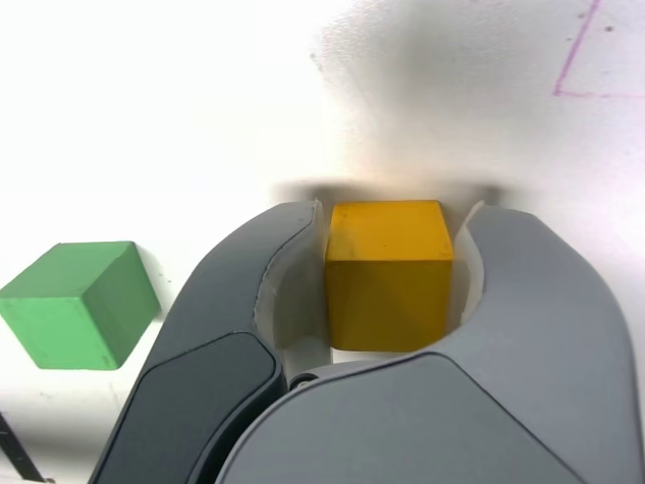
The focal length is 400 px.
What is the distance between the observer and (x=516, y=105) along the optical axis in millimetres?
129

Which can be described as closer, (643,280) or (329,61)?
(329,61)

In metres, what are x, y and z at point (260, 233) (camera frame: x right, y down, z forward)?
(-0.016, -0.002, 0.102)

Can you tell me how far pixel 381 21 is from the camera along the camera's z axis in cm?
12.0

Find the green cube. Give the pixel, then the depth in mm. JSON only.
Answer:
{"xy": [77, 303], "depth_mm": 147}

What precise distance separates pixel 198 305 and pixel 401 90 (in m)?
0.094

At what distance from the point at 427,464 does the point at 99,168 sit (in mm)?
161

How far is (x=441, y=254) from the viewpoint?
11.6 centimetres

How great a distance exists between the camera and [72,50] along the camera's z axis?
135 mm

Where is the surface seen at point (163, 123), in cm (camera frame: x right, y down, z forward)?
(-5.9, -4.4, 14.6)

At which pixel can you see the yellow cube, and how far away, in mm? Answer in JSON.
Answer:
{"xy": [388, 274], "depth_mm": 117}

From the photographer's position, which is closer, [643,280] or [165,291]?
[643,280]

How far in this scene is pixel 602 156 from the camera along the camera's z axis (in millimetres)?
134

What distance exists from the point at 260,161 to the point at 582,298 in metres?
0.113

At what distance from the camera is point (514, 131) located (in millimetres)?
133

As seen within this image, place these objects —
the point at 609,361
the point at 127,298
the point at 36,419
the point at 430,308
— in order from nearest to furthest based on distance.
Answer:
the point at 609,361
the point at 430,308
the point at 127,298
the point at 36,419

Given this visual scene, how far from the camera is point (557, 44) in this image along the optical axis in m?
0.118

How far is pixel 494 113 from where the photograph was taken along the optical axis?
0.131 m
